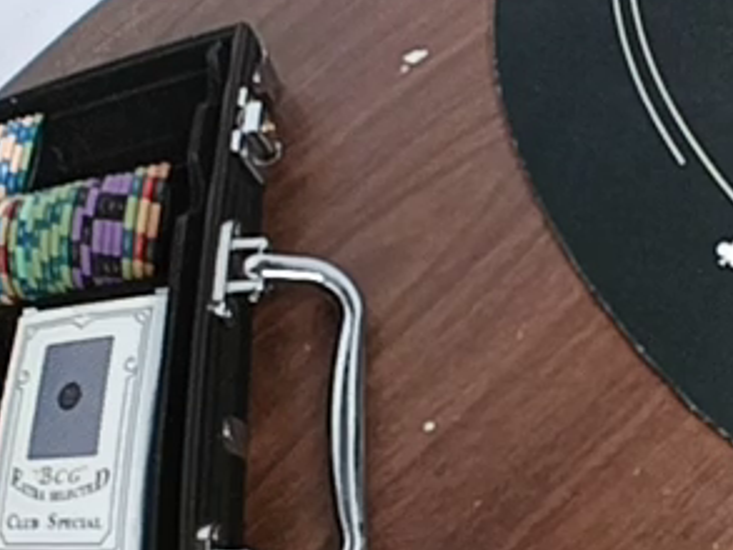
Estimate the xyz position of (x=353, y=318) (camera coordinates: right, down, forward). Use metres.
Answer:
(-0.004, 0.013, 0.256)

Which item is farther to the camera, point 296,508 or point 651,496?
point 296,508

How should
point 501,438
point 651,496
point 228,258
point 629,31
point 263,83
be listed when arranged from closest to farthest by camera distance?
point 651,496 < point 501,438 < point 228,258 < point 629,31 < point 263,83

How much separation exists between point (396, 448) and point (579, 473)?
0.054 m

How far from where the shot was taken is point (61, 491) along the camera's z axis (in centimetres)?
24.1

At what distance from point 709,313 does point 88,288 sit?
0.204 m

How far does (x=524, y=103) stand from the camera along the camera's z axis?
0.279 metres

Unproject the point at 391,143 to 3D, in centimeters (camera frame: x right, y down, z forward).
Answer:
(0.8, -4.6, 29.4)

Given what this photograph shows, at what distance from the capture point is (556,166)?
0.865 ft

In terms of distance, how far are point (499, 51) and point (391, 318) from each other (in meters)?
0.107

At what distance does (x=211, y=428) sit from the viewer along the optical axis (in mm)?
237

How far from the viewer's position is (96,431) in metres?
0.247

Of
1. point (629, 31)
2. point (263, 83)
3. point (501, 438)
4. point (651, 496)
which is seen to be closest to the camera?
point (651, 496)

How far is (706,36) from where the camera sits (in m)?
0.267

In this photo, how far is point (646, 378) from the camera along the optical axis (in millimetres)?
224

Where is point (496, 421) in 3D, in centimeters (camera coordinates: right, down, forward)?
(3.7, 4.2, 23.5)

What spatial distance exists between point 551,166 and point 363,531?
5.02 inches

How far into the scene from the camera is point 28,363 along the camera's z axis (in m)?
0.271

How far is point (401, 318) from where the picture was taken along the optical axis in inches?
10.24

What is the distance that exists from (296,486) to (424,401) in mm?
47

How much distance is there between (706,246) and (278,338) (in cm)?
13.7

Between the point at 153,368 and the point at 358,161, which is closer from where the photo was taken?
the point at 153,368

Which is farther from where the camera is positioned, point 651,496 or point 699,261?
point 699,261
